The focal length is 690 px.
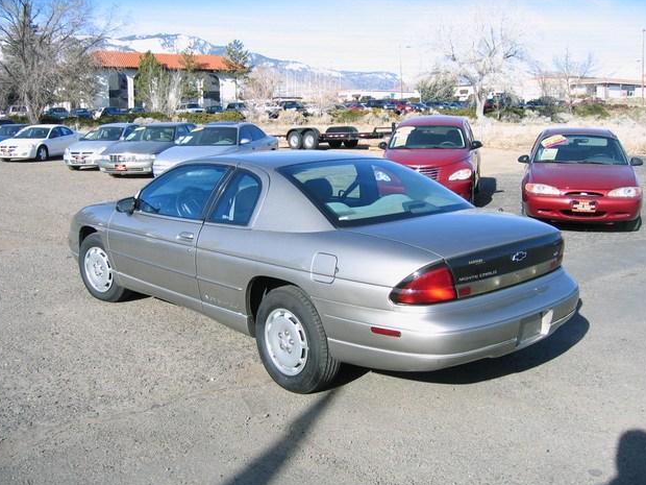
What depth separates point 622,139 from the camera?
27.5 meters

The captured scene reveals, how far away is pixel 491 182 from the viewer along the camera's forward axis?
17.0 meters

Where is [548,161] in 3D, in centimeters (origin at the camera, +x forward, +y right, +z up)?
(1139, 372, 134)

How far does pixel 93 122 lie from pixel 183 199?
1695 inches

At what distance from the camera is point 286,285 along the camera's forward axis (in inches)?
181

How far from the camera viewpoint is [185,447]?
12.5 ft

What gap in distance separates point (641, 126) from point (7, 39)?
126 feet

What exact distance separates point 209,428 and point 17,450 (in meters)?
1.06

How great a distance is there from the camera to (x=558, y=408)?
14.0 ft

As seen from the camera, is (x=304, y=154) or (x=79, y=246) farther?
(x=79, y=246)

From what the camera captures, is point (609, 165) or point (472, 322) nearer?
point (472, 322)

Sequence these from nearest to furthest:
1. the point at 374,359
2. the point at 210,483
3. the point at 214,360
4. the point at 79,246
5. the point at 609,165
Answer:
the point at 210,483 < the point at 374,359 < the point at 214,360 < the point at 79,246 < the point at 609,165

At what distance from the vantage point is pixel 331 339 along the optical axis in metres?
4.25

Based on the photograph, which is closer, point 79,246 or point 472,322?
point 472,322

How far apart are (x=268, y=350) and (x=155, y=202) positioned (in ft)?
6.33

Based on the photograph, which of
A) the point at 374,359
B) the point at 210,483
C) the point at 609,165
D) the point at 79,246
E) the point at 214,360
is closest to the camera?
the point at 210,483

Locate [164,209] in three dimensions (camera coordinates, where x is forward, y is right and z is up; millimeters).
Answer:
(5725, -1322, 277)

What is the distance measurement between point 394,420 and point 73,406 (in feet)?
6.62

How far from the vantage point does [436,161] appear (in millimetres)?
11999

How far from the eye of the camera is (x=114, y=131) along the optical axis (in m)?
22.4

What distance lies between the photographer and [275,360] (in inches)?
182

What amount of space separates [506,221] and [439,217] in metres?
0.46

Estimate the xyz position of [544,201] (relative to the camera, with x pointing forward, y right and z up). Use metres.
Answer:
(10.13, 3.25, 0.60)
